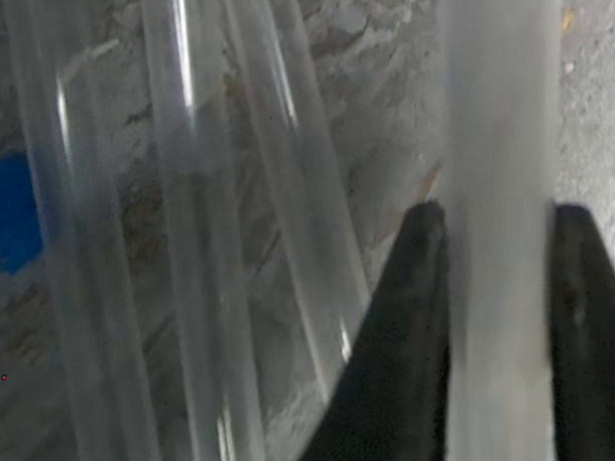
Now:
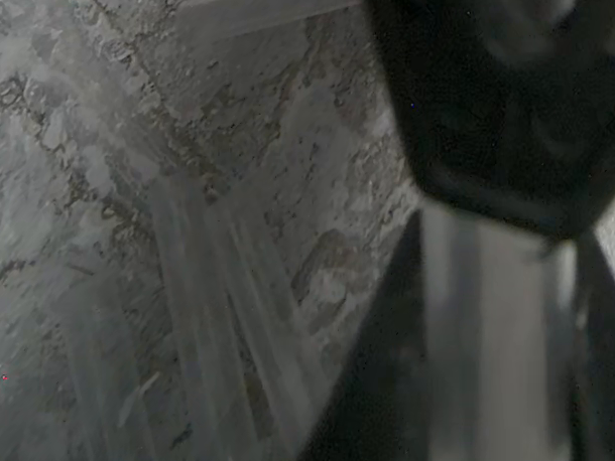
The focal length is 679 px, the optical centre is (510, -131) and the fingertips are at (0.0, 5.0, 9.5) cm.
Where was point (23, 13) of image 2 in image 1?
out of view
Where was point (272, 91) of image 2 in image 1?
out of view
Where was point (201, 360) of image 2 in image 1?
[171, 43]
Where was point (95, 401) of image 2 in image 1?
[33, 46]
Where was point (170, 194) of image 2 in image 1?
out of view
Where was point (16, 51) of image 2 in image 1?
out of view
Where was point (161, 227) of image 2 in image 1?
out of view
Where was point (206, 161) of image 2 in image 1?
out of view
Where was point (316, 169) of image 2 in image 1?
out of view
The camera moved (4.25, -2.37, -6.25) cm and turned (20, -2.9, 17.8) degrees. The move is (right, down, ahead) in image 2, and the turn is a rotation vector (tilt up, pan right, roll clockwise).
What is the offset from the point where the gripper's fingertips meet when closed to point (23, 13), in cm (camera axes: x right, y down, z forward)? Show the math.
In image 1: out of view, so can't triangulate
Depth: about 25.1 cm
Right of the camera: about -18.0 cm
Down from the camera: about 5.0 cm
From the fingertips = (right, down, depth) - fingertips = (-18.0, 5.0, 25.1) - (0.0, 5.0, 9.5) = (-18.0, 0.0, 15.6) cm
Would closing now pinch that exact spot? no
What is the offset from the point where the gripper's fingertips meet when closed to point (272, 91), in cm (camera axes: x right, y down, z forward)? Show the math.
In image 1: out of view, so can't triangulate
Depth: about 22.6 cm
Right of the camera: about -7.9 cm
Down from the camera: about 6.9 cm
From the fingertips = (right, down, depth) - fingertips = (-7.9, 6.9, 22.6) - (0.0, 5.0, 9.5) = (-7.9, 1.9, 13.1) cm
Would closing now pinch that exact spot? no
